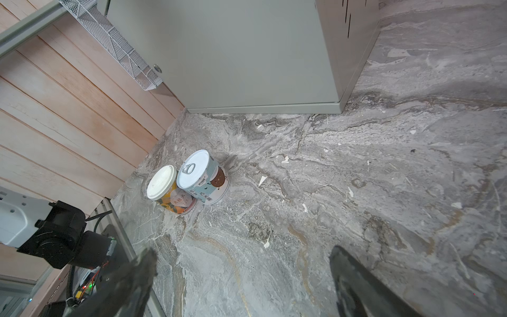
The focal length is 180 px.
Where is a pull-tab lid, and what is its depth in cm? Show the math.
Position in the image: (194, 166)
Endpoints: (179, 187), (206, 151)
Apparent size = √((206 - 179)² + (187 - 151)²) = 45 px
Real size ≈ 7.4 cm
Depth = focal length · real size / apparent size = 180 · 7.4 / 45 = 29.6 cm
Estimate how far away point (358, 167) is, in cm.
21.8
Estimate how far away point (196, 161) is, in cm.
31.8
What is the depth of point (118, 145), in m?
0.672
